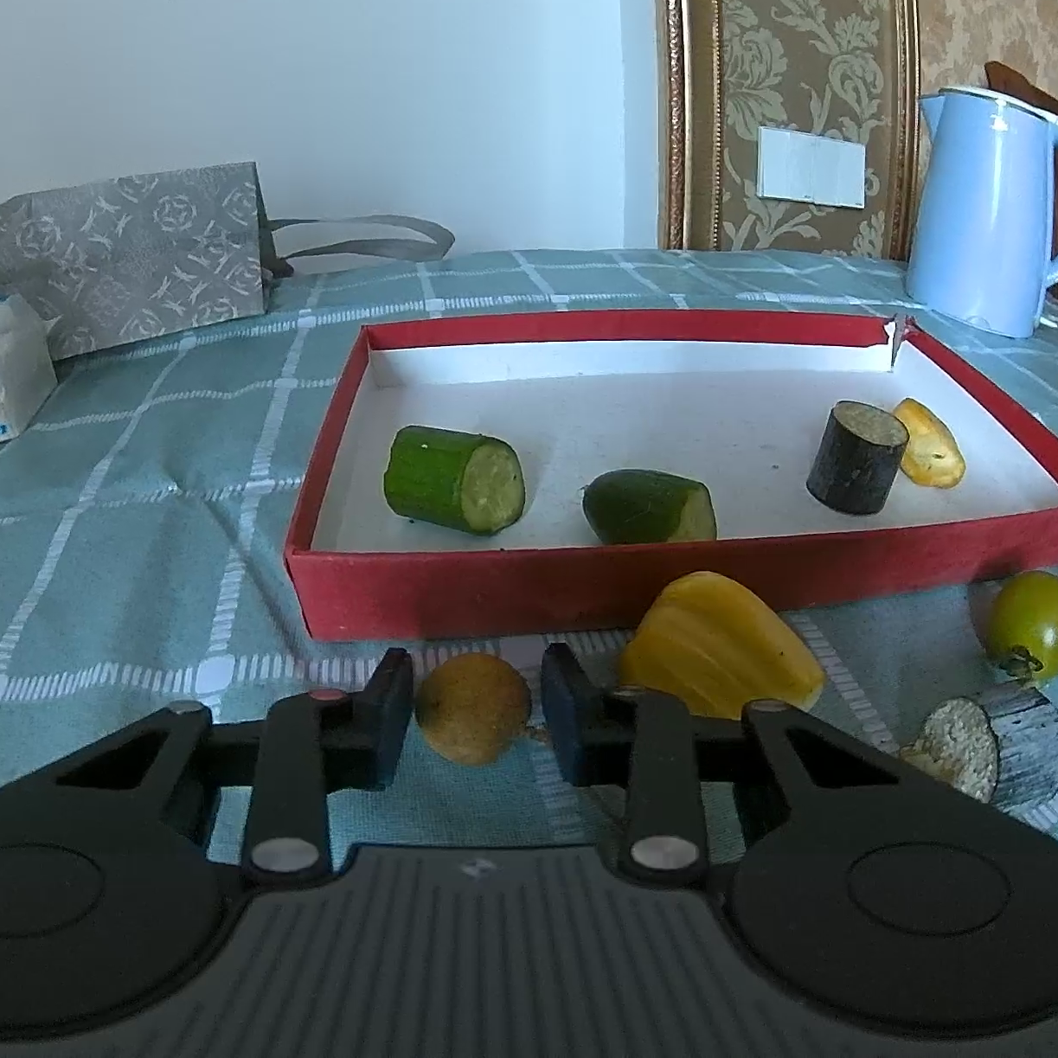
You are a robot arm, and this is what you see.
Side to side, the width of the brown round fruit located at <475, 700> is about 24 mm.
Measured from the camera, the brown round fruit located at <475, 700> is 137 mm away.
